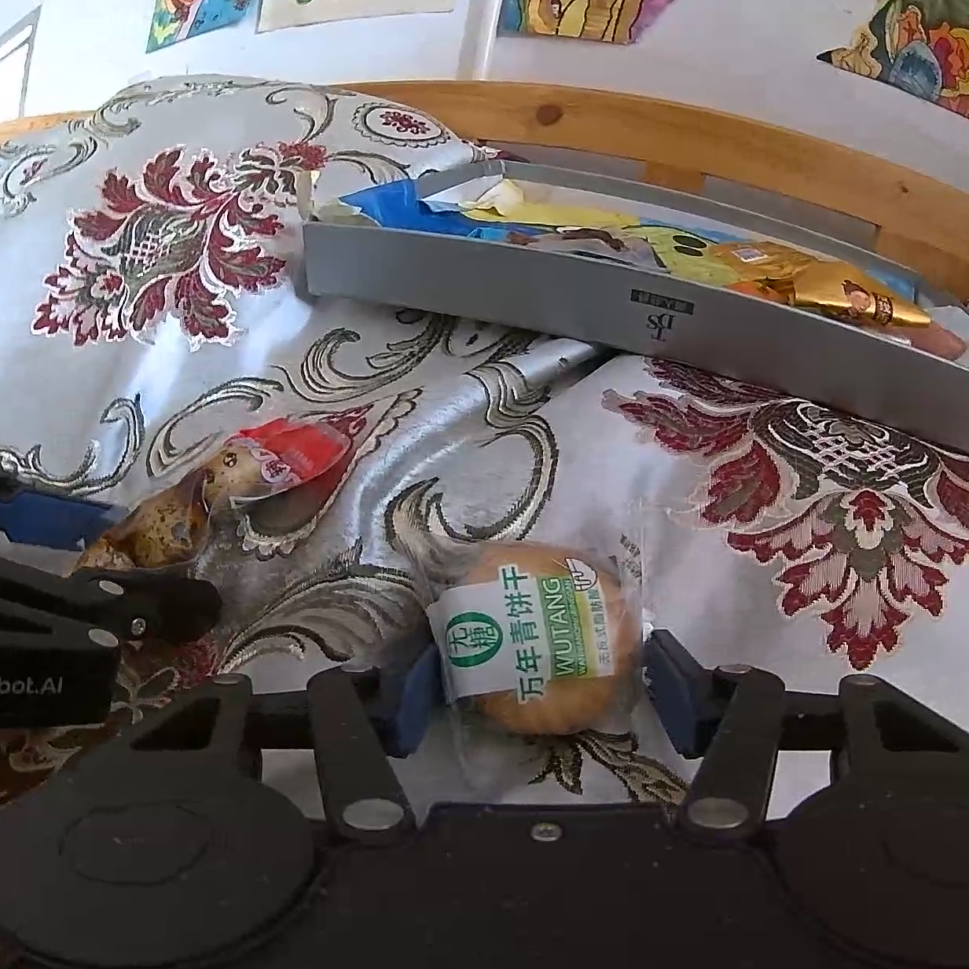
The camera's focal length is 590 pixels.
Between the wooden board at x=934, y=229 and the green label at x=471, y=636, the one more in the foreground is the green label.
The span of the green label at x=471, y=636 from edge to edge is 1.3 centimetres.
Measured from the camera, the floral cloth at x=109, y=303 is 21.4 centimetres away.
